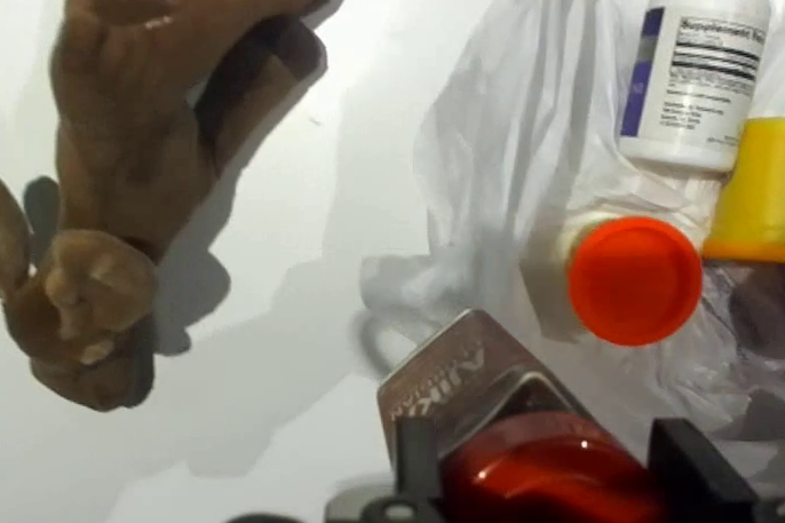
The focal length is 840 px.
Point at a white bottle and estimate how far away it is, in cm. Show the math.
Position in the image: (703, 33)
Endpoints: (641, 35), (760, 62)
Size in pixels = √((760 - 641)² + (62 - 35)²) = 122 px
Real size ≈ 4.5 cm
Depth = focal length × real size / size in pixels = 840 × 4.5 / 122 = 31.0 cm
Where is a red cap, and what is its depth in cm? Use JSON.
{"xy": [555, 512], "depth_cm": 15.1}
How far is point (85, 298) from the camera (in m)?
0.317
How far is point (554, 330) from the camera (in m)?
0.371
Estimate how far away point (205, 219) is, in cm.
38.4
